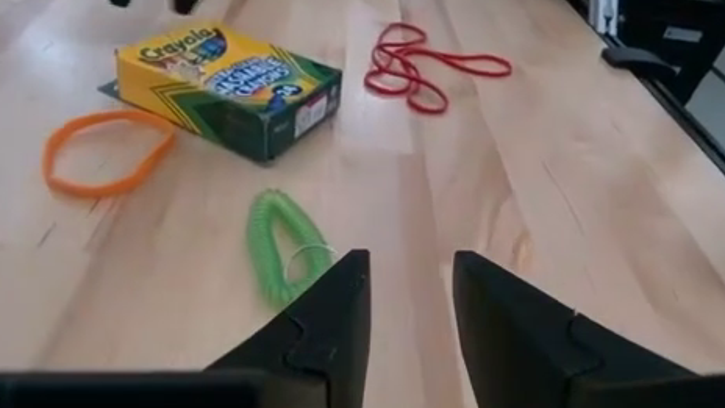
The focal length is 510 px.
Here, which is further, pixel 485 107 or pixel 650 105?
pixel 650 105

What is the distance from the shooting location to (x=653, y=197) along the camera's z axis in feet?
0.919

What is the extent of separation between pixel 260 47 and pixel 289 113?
6.3 centimetres

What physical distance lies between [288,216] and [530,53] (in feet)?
0.946

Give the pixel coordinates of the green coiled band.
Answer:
(283,239)

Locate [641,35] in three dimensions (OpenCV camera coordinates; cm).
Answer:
(32.4, -19.6, 57.4)

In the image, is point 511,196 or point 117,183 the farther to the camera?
point 511,196

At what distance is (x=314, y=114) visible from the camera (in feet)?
0.899

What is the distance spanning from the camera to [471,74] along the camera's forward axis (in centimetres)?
36.7

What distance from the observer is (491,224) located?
9.55 inches

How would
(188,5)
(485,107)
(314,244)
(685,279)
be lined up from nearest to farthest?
(314,244)
(685,279)
(188,5)
(485,107)

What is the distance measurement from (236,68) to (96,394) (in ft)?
0.824

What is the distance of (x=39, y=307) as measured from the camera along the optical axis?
17.5 centimetres

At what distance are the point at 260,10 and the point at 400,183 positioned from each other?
22.7 centimetres

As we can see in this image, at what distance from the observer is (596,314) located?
0.685 ft

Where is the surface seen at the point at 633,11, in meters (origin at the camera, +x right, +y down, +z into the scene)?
(0.307, -0.218, 0.559)

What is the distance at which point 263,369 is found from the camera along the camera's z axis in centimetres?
6.0

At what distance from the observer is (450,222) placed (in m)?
0.239
